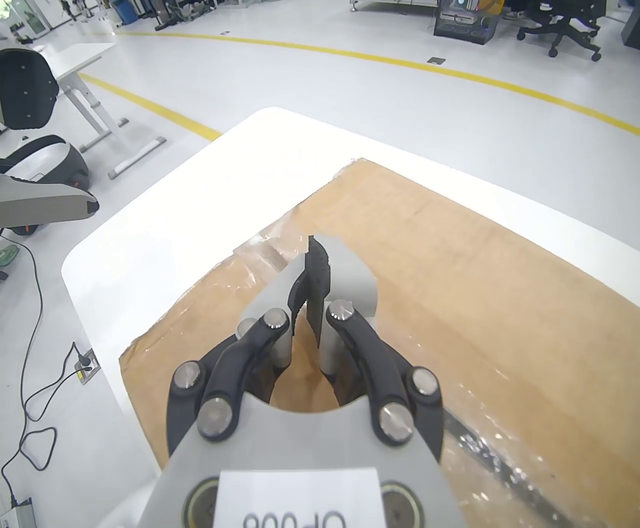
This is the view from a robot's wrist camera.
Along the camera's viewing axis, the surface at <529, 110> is 53.0 inches out.
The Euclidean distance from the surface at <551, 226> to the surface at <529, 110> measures 66.6 inches.
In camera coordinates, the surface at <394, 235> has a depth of 6.4 inches.
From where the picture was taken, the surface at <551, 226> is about 12.4 inches away.
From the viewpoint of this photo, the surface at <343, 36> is 88.9 inches away.
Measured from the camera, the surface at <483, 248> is 5.8 inches away.
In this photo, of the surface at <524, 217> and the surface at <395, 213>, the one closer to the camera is the surface at <395, 213>.
